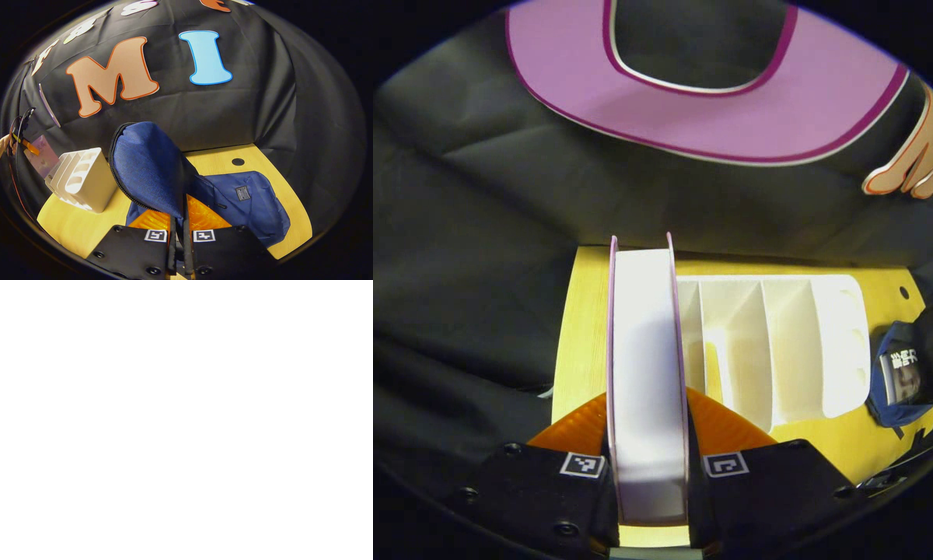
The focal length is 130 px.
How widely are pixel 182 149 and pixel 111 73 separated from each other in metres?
0.479

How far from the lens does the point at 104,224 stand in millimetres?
237

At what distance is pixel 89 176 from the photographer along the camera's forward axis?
0.961ft

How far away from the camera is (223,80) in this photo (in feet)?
1.326

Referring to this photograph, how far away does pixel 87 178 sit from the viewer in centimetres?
28.0

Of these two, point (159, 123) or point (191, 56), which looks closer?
point (191, 56)

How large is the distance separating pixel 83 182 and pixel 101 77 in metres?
0.421

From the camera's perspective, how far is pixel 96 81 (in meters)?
0.332

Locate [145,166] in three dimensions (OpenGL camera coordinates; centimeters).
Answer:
(-3.6, -2.7, -10.2)

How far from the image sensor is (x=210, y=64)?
0.368m

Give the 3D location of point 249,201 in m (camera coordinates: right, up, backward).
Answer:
(0.170, -0.183, -0.263)

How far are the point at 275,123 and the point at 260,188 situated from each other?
0.395m

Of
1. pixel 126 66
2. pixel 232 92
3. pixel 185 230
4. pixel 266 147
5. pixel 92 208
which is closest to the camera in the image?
pixel 185 230

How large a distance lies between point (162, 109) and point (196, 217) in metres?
0.431

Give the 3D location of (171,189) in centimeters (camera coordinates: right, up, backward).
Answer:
(-1.3, -5.1, -10.5)

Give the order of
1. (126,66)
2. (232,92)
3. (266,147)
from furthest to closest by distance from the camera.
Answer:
(266,147) → (232,92) → (126,66)

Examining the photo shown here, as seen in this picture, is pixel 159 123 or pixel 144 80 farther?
pixel 159 123

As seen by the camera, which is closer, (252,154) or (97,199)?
(97,199)

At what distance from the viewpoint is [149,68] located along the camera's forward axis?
35.7 centimetres

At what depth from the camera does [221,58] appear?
0.356 meters

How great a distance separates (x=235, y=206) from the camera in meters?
0.259

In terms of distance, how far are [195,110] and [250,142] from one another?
0.340m

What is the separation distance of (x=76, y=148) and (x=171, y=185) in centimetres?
74.4
